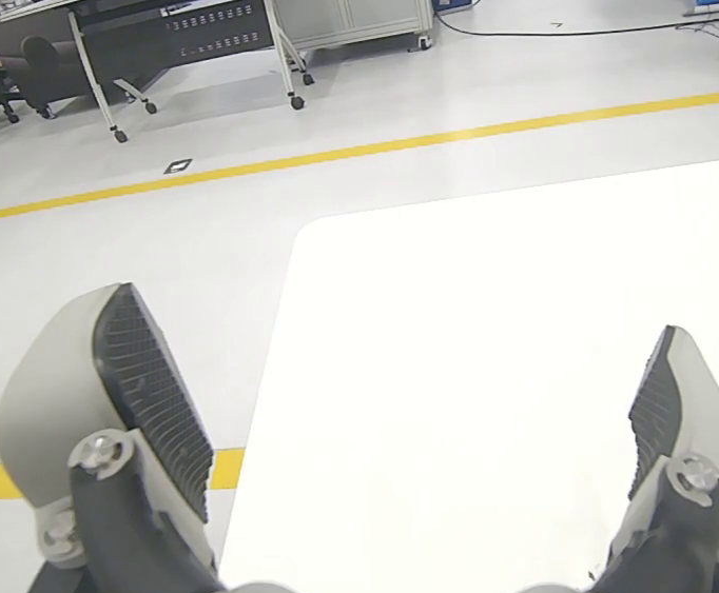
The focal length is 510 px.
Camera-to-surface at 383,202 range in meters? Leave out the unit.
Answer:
1.84
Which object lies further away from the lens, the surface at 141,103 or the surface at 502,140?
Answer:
surface at 141,103
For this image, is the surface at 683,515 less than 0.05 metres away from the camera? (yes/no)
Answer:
No.
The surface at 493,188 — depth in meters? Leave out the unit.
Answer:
1.77
